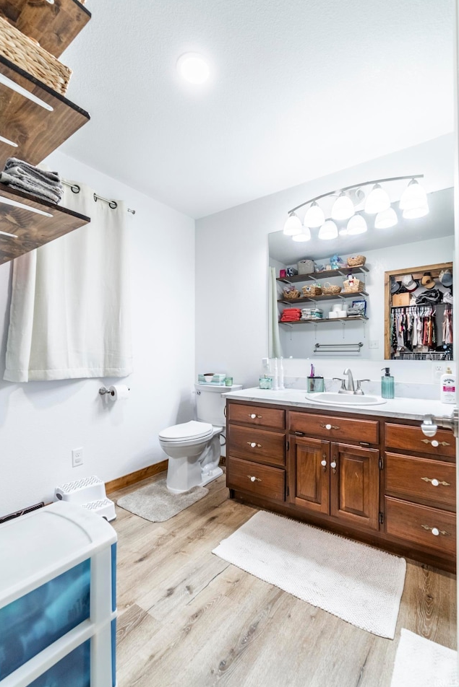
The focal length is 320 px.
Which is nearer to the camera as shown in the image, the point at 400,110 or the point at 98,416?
the point at 400,110

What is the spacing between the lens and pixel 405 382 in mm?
2184

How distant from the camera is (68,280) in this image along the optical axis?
7.45 feet

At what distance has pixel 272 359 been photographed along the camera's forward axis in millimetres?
2777

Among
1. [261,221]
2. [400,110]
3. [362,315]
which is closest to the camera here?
[400,110]

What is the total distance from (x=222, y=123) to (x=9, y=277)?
1.63 m

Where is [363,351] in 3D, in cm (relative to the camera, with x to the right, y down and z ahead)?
(97, 6, 236)

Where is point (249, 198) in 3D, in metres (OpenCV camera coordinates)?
(0.18, -1.33, 2.95)

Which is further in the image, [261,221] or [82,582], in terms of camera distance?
[261,221]

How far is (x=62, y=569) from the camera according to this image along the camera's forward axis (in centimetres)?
73

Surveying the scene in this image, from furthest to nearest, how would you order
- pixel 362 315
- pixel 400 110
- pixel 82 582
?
pixel 362 315 > pixel 400 110 > pixel 82 582

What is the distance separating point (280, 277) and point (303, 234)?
39cm

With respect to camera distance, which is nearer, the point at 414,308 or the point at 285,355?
the point at 414,308

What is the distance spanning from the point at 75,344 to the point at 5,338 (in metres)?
0.42

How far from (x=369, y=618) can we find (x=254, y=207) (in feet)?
9.58

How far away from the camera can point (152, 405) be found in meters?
2.95

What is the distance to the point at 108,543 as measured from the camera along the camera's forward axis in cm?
81

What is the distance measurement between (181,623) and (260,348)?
1.98m

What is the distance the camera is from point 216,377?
2.99 meters

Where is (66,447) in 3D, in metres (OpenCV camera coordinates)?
(-1.15, 0.73, 2.29)

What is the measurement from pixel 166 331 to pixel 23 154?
6.70ft

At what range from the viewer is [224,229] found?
319 cm

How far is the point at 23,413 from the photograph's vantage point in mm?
2076
